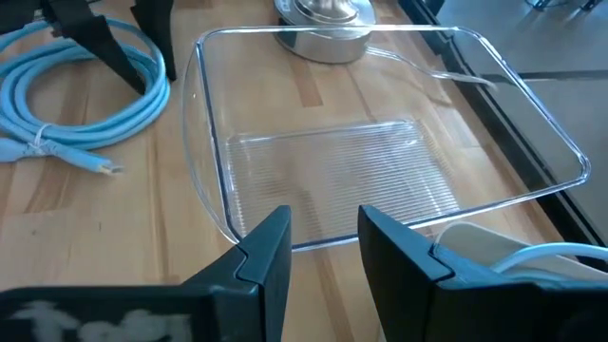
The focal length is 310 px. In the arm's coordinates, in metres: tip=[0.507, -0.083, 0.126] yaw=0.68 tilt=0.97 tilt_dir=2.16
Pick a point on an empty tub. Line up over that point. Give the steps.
Empty tub: pixel (381, 151)
Spot straight below the gripper: (292, 303)
Offset right in the picture ≈ 0.084 m
Offset up in the picture ≈ 0.142 m
Picture right, in the arm's axes = (cos(yaw), sin(yaw)) = (cos(0.68), sin(0.68)) = (0.778, 0.629)
Picture up, in the arm's axes = (-sin(yaw), cos(yaw)) = (-0.629, 0.778)
Move = offset right · picture right + offset up · picture up = 0.084 · (0.778, 0.629) + 0.142 · (-0.629, 0.778) = (-0.024, 0.163) m
Goal = tip + move = (0.507, -0.083) + (-0.024, 0.163) = (0.483, 0.080) m
Distance to move = √((-0.024)² + 0.163²) = 0.165 m
Lined up to begin with (within 0.02 m)? 0.165 ≥ 0.02, so no
